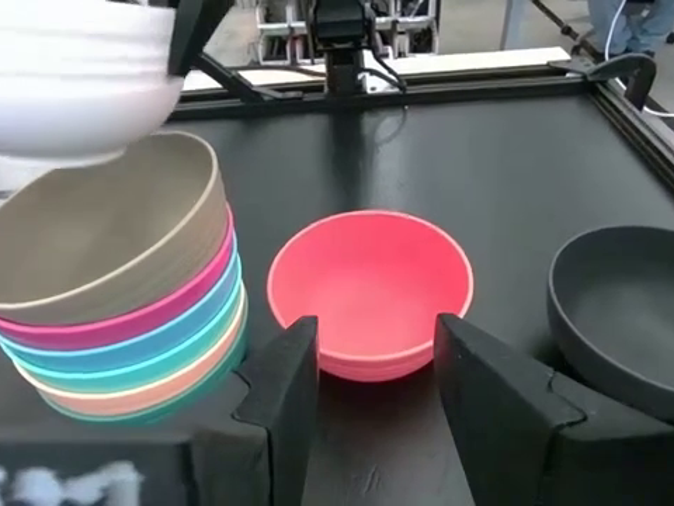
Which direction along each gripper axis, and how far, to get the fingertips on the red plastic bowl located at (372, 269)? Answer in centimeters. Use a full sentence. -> Move 2.4 centimetres to the right, 9.5 centimetres down and 27.1 centimetres forward.
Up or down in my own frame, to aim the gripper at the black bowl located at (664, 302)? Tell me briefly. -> The gripper should go down.
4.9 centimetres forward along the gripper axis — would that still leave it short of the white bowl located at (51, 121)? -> yes
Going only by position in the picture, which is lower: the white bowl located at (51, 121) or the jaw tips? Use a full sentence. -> The jaw tips are lower in the picture.
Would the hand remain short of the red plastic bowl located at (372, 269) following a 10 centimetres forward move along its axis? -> yes
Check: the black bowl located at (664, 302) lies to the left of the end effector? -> no
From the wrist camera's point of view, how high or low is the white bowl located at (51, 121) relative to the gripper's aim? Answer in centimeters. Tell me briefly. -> Looks like 4.2 centimetres up.
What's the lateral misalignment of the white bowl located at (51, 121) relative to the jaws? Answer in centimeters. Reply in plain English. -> For the white bowl located at (51, 121): 12.8 centimetres to the left.
